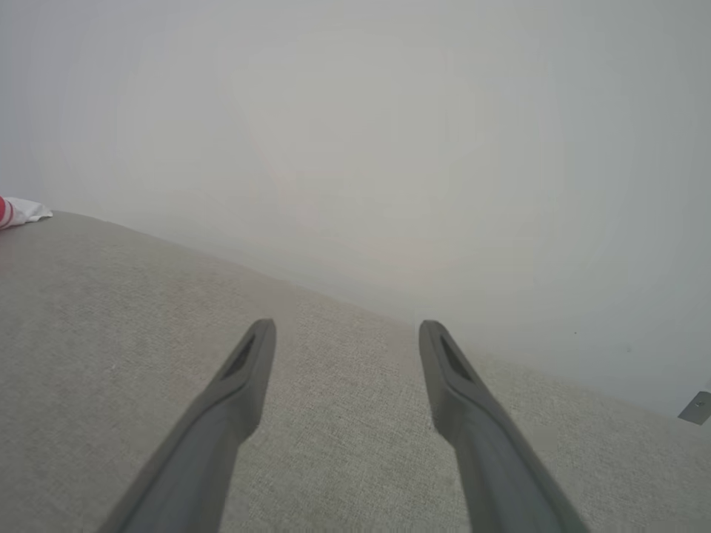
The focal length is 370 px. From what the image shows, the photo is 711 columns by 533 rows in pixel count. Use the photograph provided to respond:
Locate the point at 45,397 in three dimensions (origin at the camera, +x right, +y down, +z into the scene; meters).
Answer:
(-0.186, 0.079, 0.210)

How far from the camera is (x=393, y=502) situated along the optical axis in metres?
0.191

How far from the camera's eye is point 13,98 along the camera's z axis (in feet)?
2.063

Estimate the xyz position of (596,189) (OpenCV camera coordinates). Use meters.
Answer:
(0.261, -0.083, 0.406)

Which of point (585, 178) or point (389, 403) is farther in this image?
point (585, 178)

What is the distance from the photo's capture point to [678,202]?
1.263 feet

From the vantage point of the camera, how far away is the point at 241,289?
36.1 cm

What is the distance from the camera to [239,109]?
0.502 meters

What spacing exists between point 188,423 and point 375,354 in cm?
23.9

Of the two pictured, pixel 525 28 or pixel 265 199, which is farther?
pixel 265 199

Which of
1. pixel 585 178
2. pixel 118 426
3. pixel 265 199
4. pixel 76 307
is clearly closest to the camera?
pixel 118 426

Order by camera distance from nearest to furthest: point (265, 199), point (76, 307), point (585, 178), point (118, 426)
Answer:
point (118, 426) < point (76, 307) < point (585, 178) < point (265, 199)

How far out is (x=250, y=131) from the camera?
50.9 cm

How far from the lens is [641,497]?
0.726 ft

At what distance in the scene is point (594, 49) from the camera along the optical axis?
35.4 cm

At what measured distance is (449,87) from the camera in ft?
1.345

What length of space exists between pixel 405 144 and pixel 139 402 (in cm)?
38.1

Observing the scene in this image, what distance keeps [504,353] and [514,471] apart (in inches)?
19.45

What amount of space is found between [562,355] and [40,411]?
0.537 m

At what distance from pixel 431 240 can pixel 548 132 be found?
0.582 feet

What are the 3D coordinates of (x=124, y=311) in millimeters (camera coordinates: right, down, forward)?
(-190, 37, 295)

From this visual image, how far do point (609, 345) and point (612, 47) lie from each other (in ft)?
1.098

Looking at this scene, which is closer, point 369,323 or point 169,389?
point 169,389
